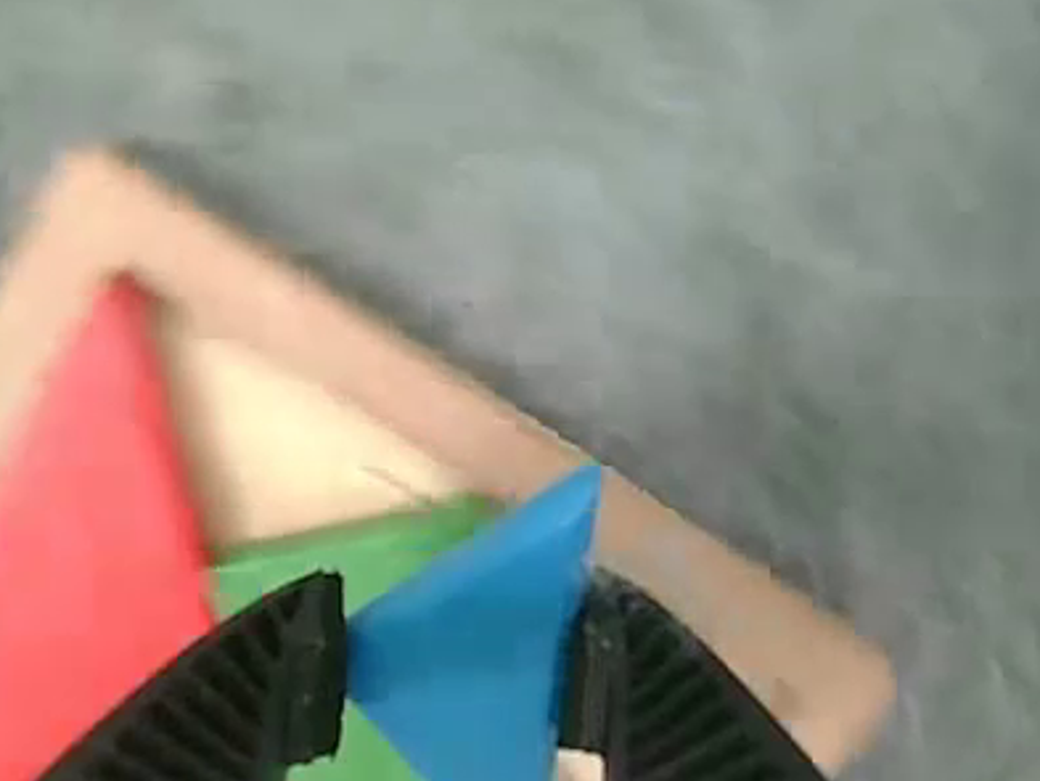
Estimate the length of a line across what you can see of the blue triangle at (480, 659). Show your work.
Real size ≈ 2.3 cm
Edges: (350, 635), (563, 675)
Size in pixels = √((563 − 350)² + (675 − 635)²) = 217 px
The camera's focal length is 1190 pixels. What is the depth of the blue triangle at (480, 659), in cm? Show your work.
Depth = focal length × real size / size in pixels = 1190 × 2.3 / 217 = 12.6 cm
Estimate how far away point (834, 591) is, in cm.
16.8
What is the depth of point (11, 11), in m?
0.145
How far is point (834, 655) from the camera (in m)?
0.160
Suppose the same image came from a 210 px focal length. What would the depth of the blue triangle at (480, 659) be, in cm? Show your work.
Depth = focal length × real size / size in pixels = 210 × 2.3 / 217 = 2.2 cm
